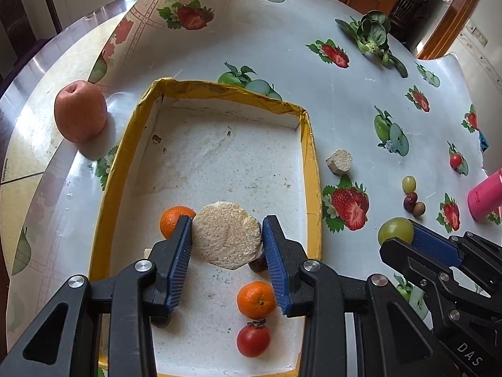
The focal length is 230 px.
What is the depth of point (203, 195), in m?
0.23
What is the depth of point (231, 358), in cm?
15.8
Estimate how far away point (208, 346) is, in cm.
16.2
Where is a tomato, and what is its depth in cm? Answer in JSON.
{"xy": [253, 340], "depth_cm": 14.9}
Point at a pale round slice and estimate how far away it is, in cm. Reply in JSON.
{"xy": [226, 240], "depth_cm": 11.4}
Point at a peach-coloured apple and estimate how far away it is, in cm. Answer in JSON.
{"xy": [80, 112], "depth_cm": 21.2}
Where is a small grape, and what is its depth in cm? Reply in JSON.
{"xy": [408, 183], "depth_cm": 26.5}
